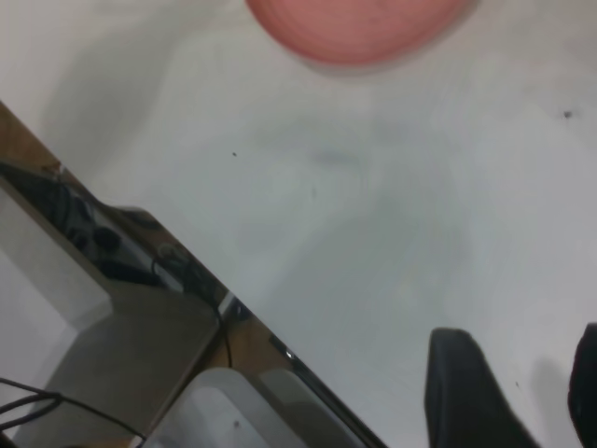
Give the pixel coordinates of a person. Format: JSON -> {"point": null}
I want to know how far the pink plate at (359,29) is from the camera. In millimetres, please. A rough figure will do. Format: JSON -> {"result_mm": 448}
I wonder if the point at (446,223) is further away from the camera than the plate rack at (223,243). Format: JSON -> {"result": null}
